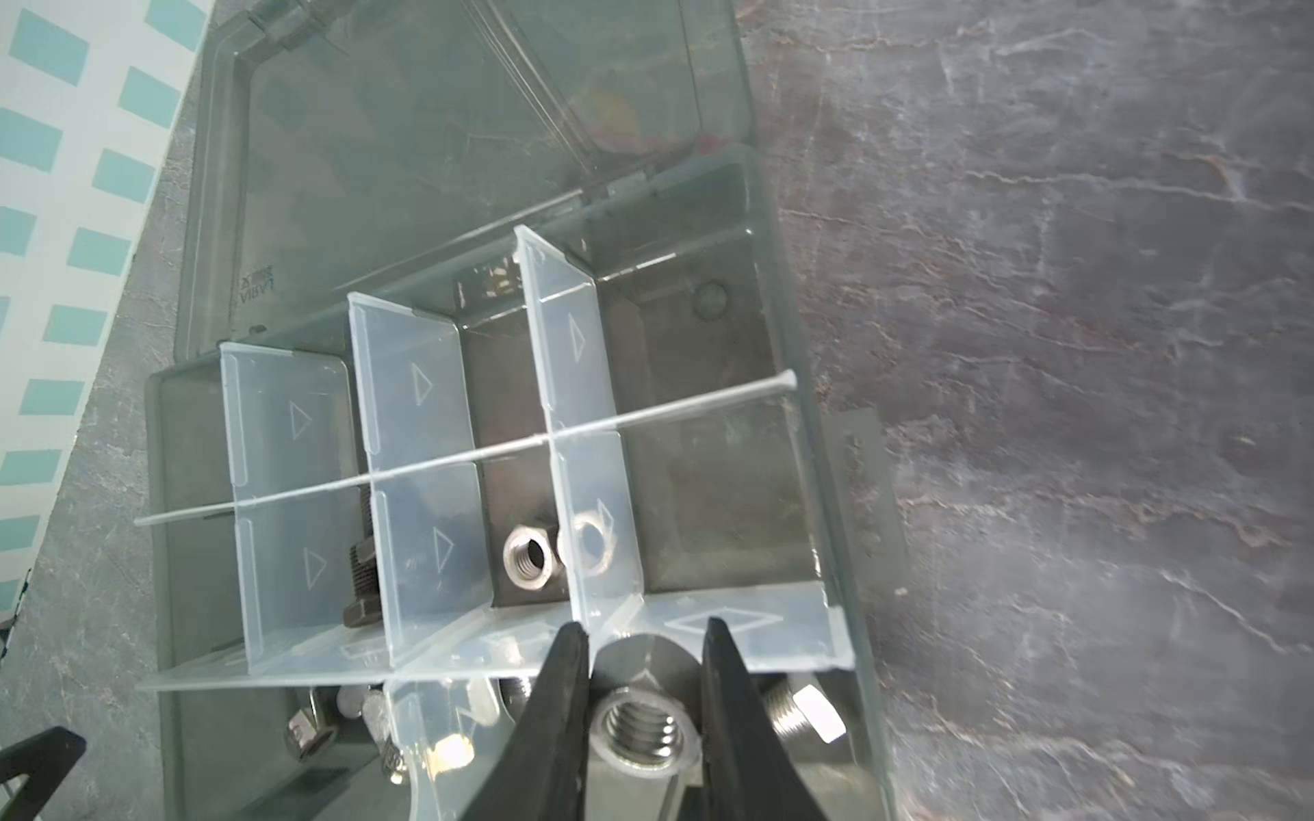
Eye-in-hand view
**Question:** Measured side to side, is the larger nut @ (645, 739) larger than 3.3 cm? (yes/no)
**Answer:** No.

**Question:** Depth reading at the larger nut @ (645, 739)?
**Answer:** The depth is 8.8 cm.

